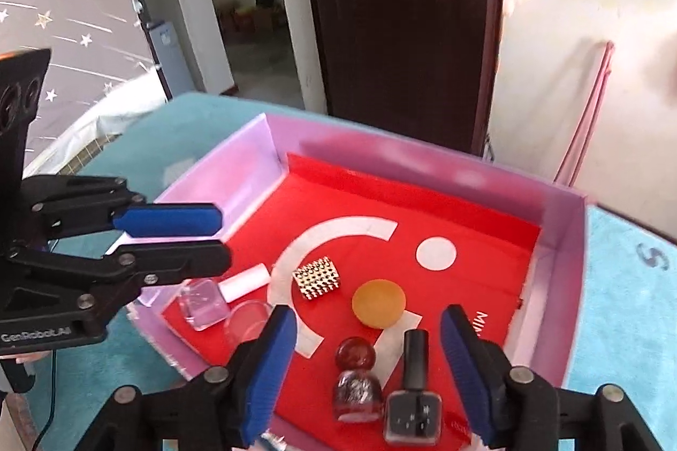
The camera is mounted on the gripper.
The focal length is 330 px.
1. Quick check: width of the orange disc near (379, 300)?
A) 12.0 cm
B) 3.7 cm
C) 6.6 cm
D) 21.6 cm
B
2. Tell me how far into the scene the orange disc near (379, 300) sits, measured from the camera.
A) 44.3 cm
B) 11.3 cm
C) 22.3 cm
C
